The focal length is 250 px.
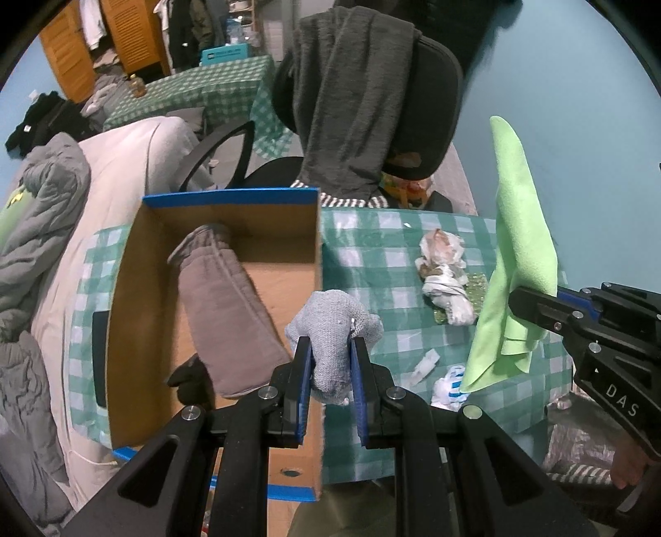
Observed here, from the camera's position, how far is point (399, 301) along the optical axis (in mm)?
341

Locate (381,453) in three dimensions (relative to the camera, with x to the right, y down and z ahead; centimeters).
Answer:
(6.9, 23.1, 27.4)

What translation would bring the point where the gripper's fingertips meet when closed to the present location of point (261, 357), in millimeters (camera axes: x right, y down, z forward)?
(-79, 57, 147)

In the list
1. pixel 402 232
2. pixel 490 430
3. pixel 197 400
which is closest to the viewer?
pixel 490 430

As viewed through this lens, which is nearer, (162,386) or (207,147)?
(162,386)

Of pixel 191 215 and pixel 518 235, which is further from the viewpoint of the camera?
pixel 191 215

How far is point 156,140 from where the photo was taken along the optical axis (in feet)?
2.467

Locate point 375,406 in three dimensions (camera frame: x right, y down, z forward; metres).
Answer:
(0.015, 0.042, 0.075)

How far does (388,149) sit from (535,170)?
0.409 meters

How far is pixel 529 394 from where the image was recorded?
30.3cm

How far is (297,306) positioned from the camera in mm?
328

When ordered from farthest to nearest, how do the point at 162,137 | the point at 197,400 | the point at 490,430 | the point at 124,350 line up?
the point at 162,137 > the point at 197,400 > the point at 124,350 > the point at 490,430

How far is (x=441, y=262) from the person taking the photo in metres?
0.323

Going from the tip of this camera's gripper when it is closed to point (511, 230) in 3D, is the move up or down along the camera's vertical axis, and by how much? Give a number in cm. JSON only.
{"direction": "up", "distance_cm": 6.2}

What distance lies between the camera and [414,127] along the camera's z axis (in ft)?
1.550

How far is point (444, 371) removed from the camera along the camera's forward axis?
314 millimetres

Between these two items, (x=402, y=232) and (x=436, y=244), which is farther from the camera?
(x=402, y=232)

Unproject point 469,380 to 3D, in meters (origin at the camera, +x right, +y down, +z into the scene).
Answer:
(0.102, 0.074, 0.154)

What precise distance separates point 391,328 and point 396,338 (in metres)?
0.015

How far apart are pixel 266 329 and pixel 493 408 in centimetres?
36.0

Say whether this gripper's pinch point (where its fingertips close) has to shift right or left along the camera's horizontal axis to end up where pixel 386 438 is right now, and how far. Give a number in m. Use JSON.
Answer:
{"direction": "right", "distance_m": 0.018}

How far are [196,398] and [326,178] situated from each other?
1.944ft

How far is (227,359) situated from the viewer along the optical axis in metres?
0.269

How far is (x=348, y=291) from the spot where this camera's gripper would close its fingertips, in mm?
212

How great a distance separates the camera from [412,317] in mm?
335

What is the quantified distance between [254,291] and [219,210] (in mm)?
111

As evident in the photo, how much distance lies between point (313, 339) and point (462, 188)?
3.199 feet
